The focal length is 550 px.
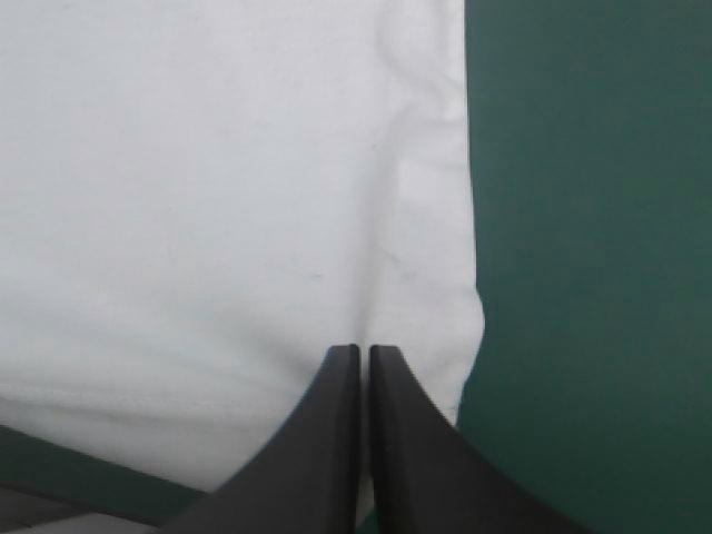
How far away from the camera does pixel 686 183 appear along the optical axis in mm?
221

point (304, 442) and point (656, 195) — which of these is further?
point (656, 195)

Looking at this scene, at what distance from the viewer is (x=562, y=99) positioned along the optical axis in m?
0.23

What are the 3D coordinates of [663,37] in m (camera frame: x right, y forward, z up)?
(0.123, 0.222, 0.082)

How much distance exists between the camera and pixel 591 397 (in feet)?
0.73

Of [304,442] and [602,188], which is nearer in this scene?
[304,442]

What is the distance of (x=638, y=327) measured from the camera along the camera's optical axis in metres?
0.22

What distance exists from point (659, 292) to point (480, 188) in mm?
82

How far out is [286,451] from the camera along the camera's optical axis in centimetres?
7.9

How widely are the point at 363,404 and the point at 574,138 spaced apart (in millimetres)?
162

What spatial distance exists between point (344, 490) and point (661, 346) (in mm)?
197

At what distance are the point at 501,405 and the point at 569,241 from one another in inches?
2.84

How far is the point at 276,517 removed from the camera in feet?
0.20

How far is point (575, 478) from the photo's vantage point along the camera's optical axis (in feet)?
0.73

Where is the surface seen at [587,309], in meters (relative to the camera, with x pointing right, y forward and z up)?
(0.094, 0.224, -0.028)

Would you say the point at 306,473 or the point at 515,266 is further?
the point at 515,266

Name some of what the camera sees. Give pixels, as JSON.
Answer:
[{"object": "T-shirt", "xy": [224, 167]}]

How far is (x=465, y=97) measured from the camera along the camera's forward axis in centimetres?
22.7
